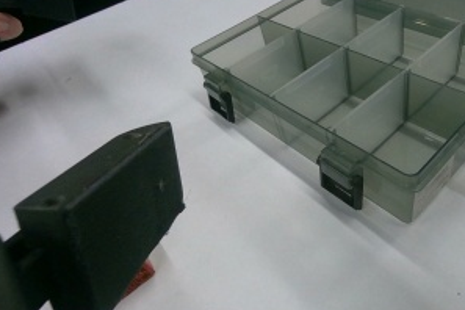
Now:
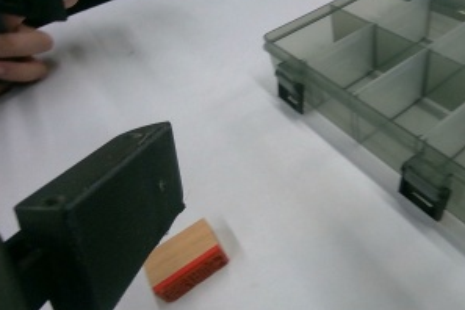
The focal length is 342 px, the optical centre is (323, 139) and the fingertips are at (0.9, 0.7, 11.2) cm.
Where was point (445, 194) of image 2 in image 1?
[357, 182]
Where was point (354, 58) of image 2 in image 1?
[282, 64]
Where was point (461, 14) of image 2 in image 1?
[382, 15]
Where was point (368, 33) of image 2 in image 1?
[293, 39]
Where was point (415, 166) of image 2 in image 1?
[328, 158]
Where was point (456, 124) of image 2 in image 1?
[368, 114]
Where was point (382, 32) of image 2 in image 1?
[305, 36]
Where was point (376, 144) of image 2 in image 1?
[303, 144]
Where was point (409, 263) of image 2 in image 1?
[331, 254]
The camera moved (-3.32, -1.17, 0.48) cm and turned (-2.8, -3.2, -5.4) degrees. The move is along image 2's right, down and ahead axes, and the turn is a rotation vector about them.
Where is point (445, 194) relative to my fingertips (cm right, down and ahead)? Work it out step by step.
In image 1: (357, 182)
Lens distortion: small
Without the rotation = (357, 182) rotated by (2.8, 3.2, 5.4) degrees = (373, 169)
Disparity in x = 373 − 445 = -72 px
Pixels from centre = 373 − 323 = 50 px
Depth = (focal length × move right − pixels from centre × move ahead) ÷ disparity = (342 × (-3.32) − 50 × 0.48) ÷ (-72) = (-1135.44 − 24) ÷ (-72) = -1159.44 ÷ (-72) = 16.1 cm
Right of the camera = (x − centre x) × depth ÷ focal length = (445 − 323) × 16.1 ÷ 342 = 5.7 cm
Down from the camera = (y − centre y) × depth ÷ focal length = (194 − 139) × 16.1 ÷ 342 = 2.6 cm
From the fingertips = (right, down, depth) − fingertips = (5.7, 2.6, 16.1) − (0.9, 0.7, 11.2) = (4.8, 1.9, 4.9) cm
Is that point where the fingertips would close? no
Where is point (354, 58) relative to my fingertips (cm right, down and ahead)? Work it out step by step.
In image 1: (282, 64)
Lens distortion: small
Without the rotation = (282, 64) rotated by (2.8, 3.2, 5.4) degrees = (309, 44)
Disparity in x = 309 − 354 = -45 px
Pixels from centre = 309 − 323 = -14 px
Depth = (focal length × move right − pixels from centre × move ahead) ÷ disparity = (342 × (-3.32) − (-14) × 0.48) ÷ (-45) = (-1135.44 − (-6.72)) ÷ (-45) = -1128.72 ÷ (-45) = 25.1 cm
Right of the camera = (x − centre x) × depth ÷ focal length = (354 − 323) × 25.1 ÷ 342 = 2.3 cm
Down from the camera = (y − centre y) × depth ÷ focal length = (58 − 139) × 25.1 ÷ 342 = -5.9 cm
From the fingertips = (right, down, depth) − fingertips = (2.3, -5.9, 25.1) − (0.9, 0.7, 11.2) = (1.4, -6.6, 13.9) cm
Is that point where the fingertips would close? no
